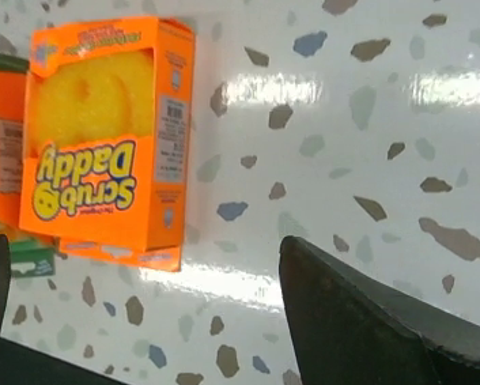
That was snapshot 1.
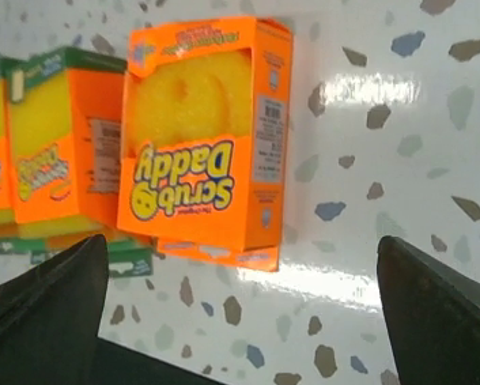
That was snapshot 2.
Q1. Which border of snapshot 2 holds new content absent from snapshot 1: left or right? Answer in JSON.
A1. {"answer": "left"}

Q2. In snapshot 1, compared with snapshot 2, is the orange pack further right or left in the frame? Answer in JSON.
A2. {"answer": "left"}

